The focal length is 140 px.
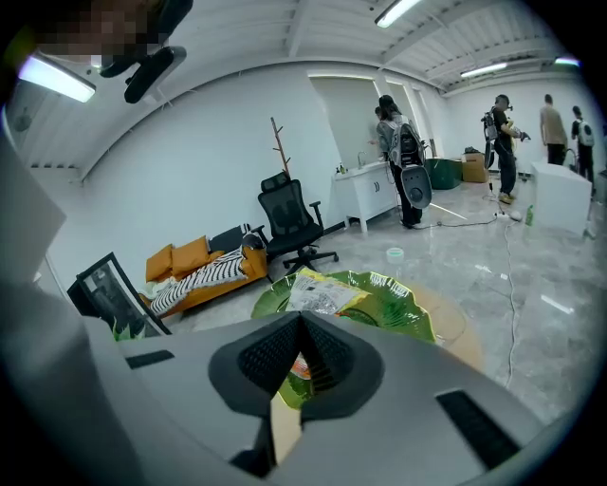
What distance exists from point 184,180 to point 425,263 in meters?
2.776

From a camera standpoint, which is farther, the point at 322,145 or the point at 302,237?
the point at 322,145

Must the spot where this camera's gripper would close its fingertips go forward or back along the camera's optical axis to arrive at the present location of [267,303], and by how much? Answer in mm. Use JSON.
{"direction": "forward", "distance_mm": 221}

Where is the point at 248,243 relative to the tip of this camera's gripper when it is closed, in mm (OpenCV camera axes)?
(-495, -34, 1176)

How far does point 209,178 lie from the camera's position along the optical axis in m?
1.558

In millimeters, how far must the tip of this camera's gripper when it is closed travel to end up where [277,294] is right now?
260

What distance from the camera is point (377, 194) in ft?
5.587

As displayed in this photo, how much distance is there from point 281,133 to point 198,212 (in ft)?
4.956

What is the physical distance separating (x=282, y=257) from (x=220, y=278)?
3.026 feet

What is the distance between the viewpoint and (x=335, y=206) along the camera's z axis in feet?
6.918

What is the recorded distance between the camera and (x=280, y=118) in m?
1.566

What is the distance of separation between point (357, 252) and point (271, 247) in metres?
0.913

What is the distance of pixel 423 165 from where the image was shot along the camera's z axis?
103.1 centimetres

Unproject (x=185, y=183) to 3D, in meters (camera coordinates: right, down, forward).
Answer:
(-1.510, -0.748, 1.479)

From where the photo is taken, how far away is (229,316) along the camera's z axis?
123.4 cm

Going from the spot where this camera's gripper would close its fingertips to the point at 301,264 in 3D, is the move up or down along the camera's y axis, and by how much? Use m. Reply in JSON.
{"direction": "down", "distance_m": 0.181}

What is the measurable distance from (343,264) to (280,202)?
97.4 centimetres

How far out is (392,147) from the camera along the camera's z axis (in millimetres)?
1175

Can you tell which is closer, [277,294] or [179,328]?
[277,294]

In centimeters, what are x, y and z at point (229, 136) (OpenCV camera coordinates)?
(-93.2, -134.5, 147.1)

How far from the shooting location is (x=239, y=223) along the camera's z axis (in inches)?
71.85

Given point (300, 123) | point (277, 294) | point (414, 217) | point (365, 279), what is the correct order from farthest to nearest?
point (300, 123) > point (414, 217) > point (277, 294) > point (365, 279)

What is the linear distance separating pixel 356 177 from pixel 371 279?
1700mm

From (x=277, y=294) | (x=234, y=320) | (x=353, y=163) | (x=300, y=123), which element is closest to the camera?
(x=277, y=294)

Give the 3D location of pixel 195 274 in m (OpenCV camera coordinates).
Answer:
(-1.235, 0.389, 1.423)

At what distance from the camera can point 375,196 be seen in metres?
1.709
